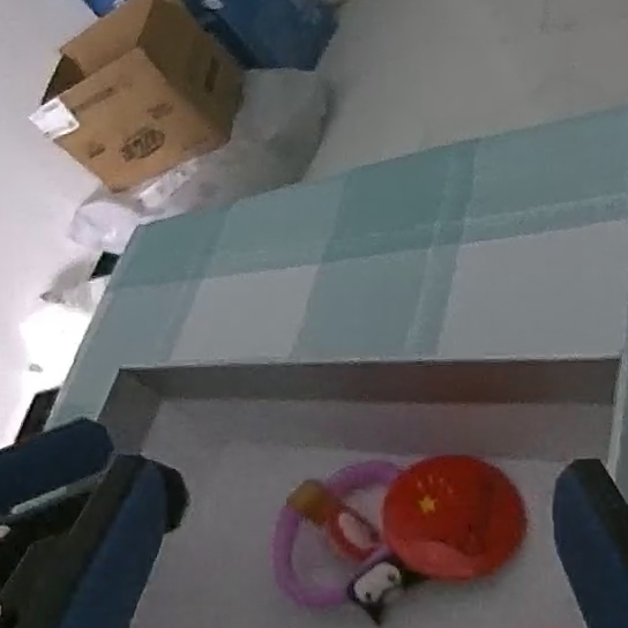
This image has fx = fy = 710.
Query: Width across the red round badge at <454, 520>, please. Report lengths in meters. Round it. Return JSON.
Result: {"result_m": 0.04}
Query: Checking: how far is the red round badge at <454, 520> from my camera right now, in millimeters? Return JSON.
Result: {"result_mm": 196}
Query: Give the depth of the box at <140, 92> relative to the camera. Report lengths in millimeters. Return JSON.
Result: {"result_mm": 983}
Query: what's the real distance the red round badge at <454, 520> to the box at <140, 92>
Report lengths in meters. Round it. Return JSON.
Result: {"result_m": 0.93}
